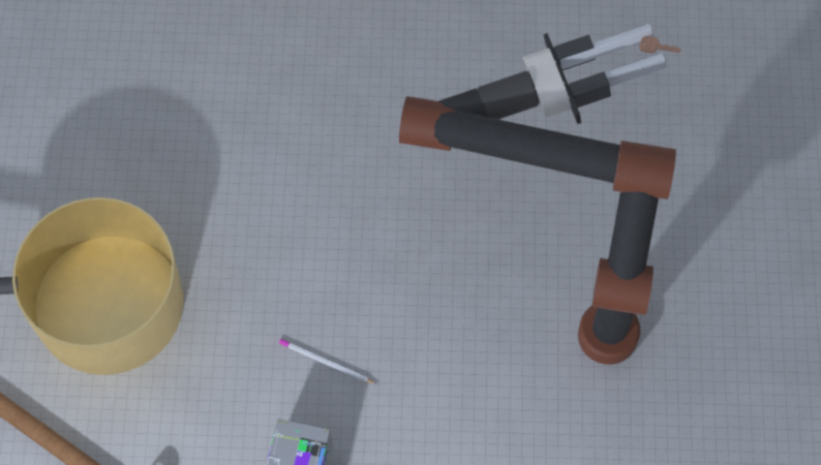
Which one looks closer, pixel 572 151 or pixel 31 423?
pixel 572 151

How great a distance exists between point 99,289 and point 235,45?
1.310 ft

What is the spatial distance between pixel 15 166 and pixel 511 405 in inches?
29.15

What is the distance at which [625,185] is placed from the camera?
196.8 centimetres

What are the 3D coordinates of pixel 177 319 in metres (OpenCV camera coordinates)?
(-0.299, 0.111, 2.201)

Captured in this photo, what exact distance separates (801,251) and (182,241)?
815 mm

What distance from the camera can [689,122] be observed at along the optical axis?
7.639 ft

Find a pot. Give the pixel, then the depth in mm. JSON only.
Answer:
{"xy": [98, 285], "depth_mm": 2234}

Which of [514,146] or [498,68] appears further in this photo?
[498,68]

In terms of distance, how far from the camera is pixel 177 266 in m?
2.248

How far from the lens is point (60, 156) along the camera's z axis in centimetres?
231.3

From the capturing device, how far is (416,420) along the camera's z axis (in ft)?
7.099

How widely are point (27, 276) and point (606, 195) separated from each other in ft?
2.504

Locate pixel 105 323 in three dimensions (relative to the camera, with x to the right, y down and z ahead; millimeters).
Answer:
(-394, 117, 2213)

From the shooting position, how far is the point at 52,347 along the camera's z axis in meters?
2.132

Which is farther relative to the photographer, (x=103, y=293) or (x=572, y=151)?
(x=103, y=293)

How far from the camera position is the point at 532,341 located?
2.205 meters

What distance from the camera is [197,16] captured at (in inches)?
94.37
